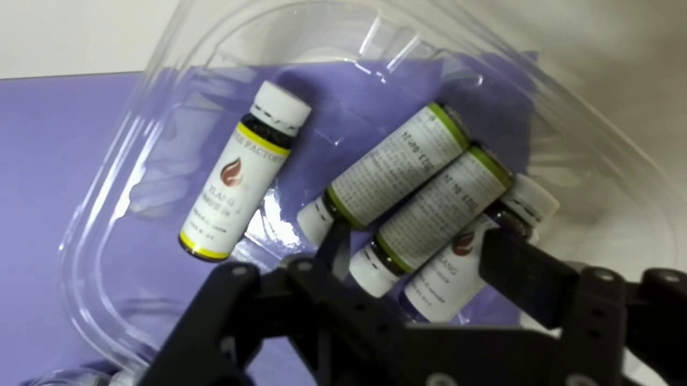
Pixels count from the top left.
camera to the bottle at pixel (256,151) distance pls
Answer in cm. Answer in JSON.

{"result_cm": 15.0}

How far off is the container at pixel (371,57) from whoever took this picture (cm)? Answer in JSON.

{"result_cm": 16.8}

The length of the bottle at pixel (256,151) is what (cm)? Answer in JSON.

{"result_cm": 7.6}

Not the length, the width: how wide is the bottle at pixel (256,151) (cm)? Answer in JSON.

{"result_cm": 2.2}

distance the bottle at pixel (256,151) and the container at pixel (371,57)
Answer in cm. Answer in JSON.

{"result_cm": 6.5}

